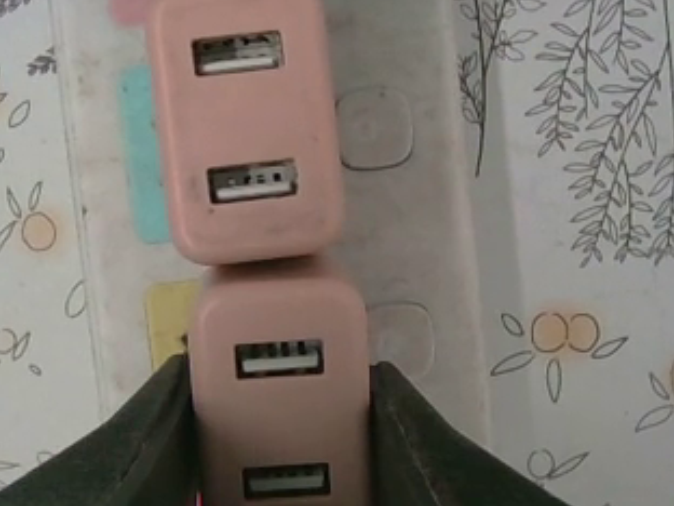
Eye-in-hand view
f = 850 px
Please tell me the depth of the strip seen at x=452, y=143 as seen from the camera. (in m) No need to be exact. It's 0.17m away.
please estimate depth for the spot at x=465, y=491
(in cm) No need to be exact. The spot at x=465, y=491 sits about 9cm away.
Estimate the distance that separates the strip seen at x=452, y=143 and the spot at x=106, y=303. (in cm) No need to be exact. Just about 8cm.
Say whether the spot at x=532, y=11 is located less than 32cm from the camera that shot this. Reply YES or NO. YES.
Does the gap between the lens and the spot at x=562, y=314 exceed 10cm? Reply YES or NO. YES.
